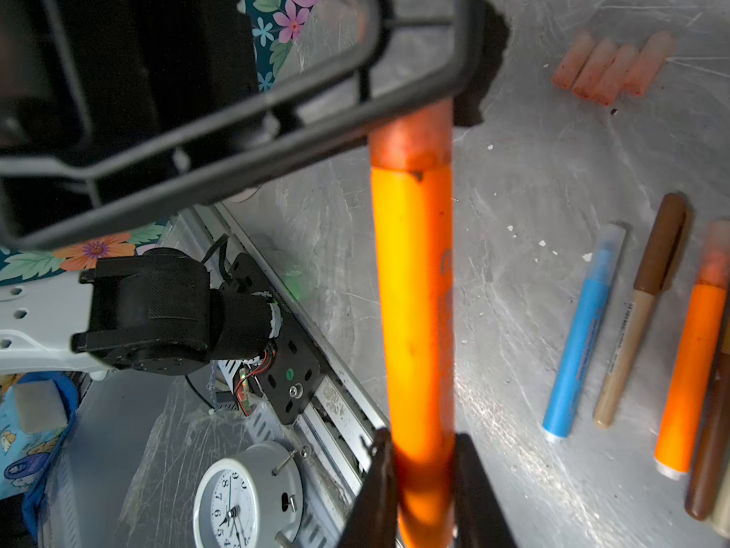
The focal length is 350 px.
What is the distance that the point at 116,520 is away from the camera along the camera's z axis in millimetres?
523

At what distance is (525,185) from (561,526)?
21.1 cm

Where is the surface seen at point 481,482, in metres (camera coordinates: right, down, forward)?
(0.026, 0.042, 0.076)

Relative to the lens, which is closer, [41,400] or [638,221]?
[638,221]

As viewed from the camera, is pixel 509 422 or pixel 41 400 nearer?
pixel 509 422

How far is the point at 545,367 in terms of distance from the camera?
0.743 feet

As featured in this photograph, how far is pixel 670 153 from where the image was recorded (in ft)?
0.647

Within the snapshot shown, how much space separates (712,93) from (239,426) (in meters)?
0.481

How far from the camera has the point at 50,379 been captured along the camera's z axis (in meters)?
0.658

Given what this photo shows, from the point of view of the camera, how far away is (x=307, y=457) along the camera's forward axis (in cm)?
33.9

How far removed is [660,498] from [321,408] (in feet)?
0.848

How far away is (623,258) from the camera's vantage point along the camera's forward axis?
0.206m

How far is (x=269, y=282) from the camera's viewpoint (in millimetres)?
420

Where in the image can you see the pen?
(415, 301)

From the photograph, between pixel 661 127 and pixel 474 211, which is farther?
pixel 474 211

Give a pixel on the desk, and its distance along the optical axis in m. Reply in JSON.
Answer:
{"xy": [715, 164], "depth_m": 0.182}

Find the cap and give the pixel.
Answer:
(411, 134)

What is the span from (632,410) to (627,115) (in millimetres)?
180

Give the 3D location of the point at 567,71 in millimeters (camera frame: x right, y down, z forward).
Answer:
(151, -141, 239)

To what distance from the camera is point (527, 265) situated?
0.244 m
